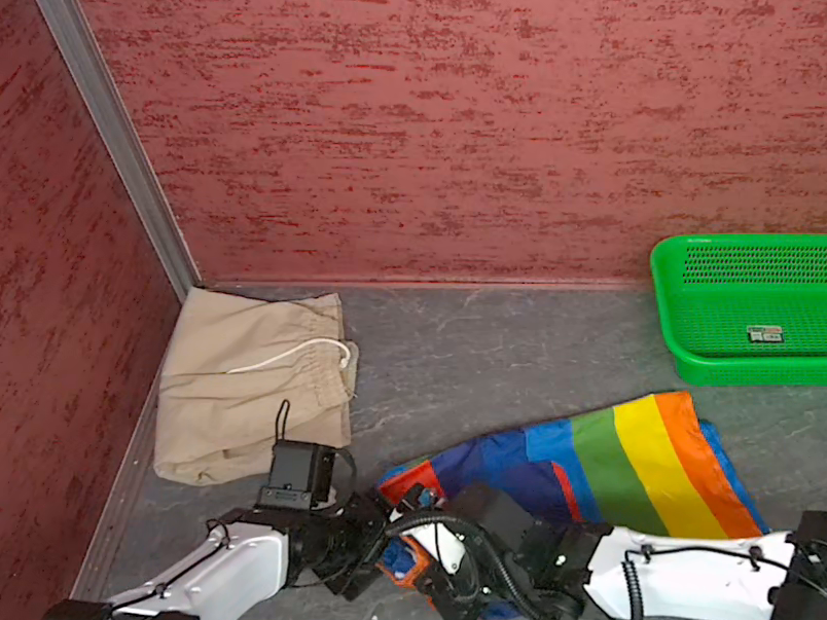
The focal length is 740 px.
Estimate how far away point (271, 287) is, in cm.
123.9
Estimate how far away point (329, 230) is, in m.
1.189
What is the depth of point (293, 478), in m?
0.736
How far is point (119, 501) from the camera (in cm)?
103.6
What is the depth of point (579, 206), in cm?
113.5
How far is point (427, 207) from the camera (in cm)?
114.5
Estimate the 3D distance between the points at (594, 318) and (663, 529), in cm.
40.4
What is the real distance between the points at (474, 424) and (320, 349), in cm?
25.6
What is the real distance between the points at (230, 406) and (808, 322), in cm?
88.9
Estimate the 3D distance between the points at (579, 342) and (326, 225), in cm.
44.1
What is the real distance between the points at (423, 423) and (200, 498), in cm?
31.2
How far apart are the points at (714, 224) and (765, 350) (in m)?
0.213
